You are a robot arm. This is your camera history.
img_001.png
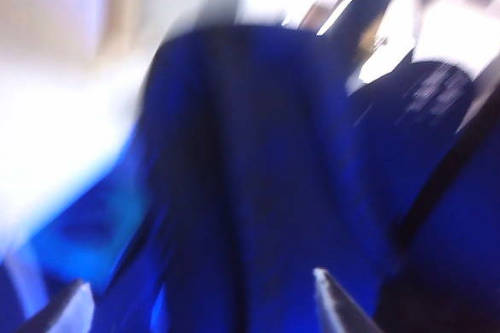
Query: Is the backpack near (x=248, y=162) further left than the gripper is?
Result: no
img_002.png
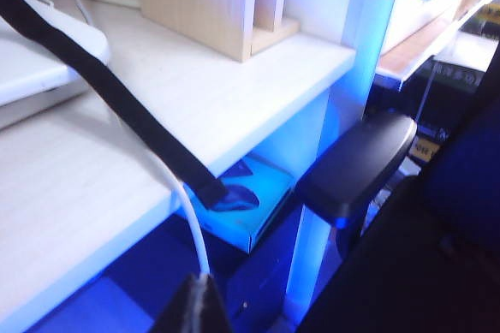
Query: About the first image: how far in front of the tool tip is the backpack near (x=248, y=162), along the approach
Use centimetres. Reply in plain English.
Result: Something like 27.7cm.
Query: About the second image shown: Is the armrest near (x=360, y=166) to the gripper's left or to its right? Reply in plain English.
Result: Right for the armrest near (x=360, y=166).
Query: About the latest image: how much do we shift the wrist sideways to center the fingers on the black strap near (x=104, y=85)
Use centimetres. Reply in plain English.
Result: My estimate is 10.9cm to the left.
